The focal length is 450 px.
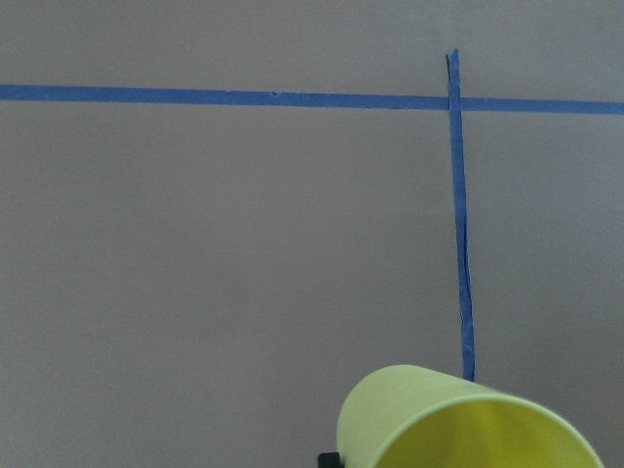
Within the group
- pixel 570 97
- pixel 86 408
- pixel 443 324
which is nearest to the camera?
pixel 86 408

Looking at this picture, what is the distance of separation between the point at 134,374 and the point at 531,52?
37.2 centimetres

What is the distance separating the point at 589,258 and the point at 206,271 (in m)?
0.294

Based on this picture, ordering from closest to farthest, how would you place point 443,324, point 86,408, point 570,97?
1. point 86,408
2. point 443,324
3. point 570,97

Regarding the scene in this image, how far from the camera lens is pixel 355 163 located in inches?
12.66

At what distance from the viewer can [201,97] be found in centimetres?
30.2

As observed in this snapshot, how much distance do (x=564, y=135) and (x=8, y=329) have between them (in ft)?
1.359

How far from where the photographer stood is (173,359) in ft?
0.963

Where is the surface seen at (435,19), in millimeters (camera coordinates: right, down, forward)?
(91, -161, 336)

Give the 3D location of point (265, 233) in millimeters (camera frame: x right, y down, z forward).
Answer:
(-32, -2, 308)

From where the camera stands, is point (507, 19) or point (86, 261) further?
point (507, 19)

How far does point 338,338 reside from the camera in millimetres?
315

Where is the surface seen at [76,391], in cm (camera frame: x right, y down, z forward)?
(-14.7, 9.6, 28.2)

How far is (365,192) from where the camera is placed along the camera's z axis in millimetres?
322

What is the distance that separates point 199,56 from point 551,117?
0.268 meters

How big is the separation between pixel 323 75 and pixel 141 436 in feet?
0.881

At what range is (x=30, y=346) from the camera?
0.911 ft

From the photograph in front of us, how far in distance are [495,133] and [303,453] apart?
27.1cm

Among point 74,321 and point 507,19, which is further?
point 507,19

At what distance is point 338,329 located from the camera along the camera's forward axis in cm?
31.5

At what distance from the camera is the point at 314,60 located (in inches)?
12.50

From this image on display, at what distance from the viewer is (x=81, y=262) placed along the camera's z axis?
285 millimetres

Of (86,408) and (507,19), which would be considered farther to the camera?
(507,19)
